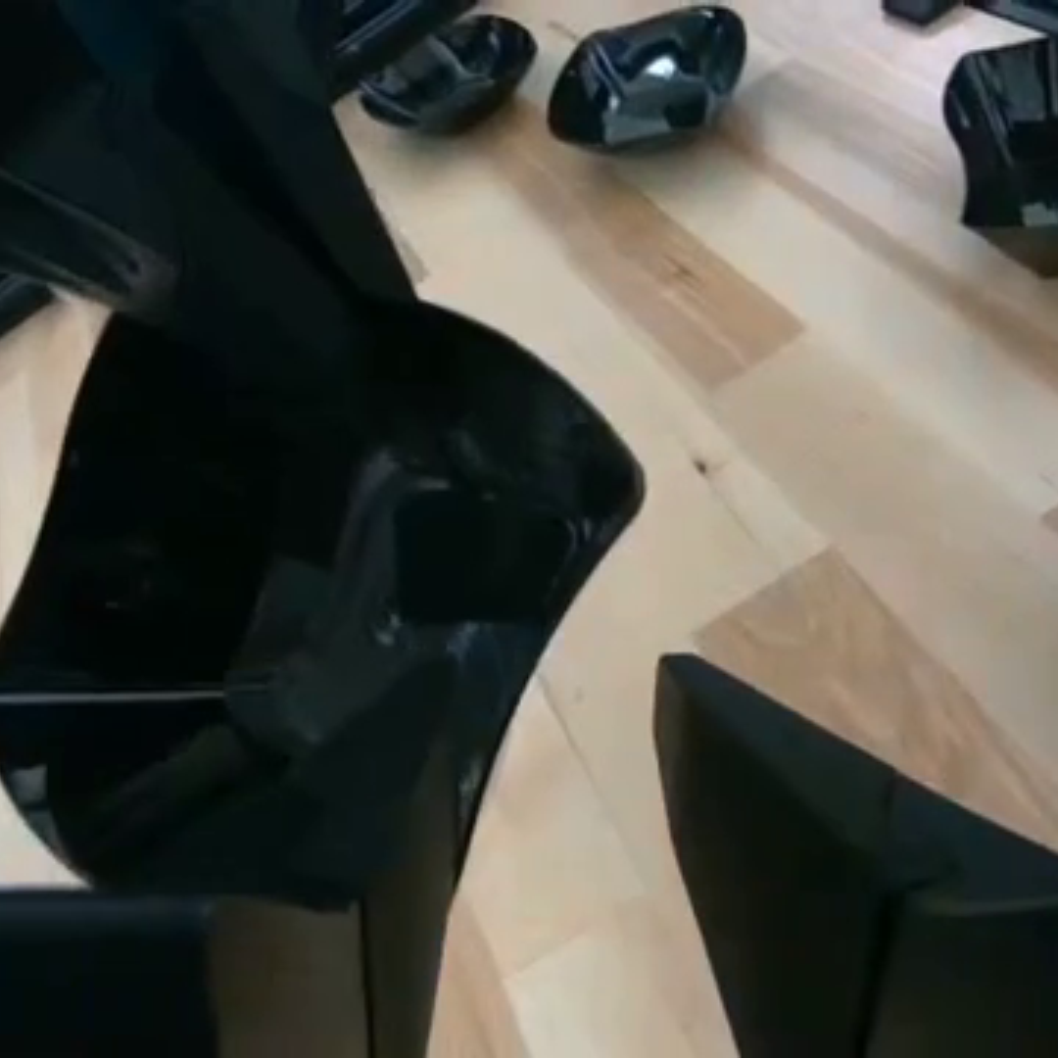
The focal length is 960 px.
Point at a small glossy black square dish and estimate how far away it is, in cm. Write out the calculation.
Pixel: (650, 74)
Endpoints: (551, 110), (744, 58)
Span in pixels = sqrt((744 - 551)**2 + (110 - 58)**2) = 200 px
Physical span ~ 8.2 cm
Depth = focal length * physical span / span in pixels = 960 * 8.2 / 200 = 39.4 cm
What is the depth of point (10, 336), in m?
0.58
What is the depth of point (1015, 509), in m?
0.25
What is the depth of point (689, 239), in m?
0.36
